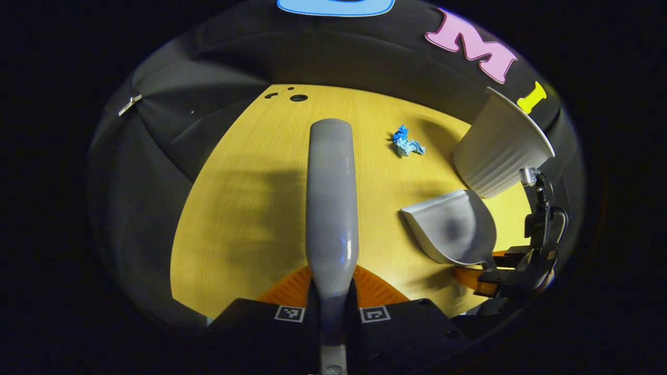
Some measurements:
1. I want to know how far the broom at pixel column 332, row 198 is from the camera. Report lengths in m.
0.11 m
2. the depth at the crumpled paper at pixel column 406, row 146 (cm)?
33 cm
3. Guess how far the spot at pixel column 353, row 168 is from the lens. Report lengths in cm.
12 cm
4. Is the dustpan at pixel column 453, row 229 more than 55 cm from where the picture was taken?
no
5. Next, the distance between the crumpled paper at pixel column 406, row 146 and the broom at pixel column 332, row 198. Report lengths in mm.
294 mm
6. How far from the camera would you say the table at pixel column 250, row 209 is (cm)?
23 cm
